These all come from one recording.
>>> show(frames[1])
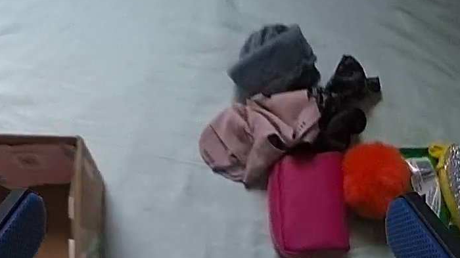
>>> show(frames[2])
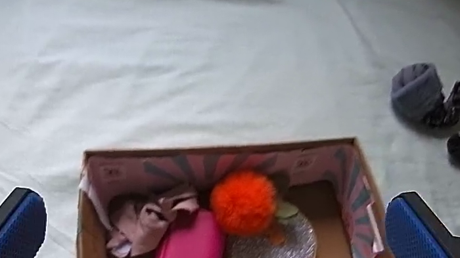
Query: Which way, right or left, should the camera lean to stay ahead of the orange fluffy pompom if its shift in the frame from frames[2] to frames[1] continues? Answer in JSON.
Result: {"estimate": "right"}
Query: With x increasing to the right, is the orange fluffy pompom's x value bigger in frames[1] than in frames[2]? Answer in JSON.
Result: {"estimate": "yes"}
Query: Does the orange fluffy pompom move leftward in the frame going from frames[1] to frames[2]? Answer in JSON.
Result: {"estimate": "yes"}
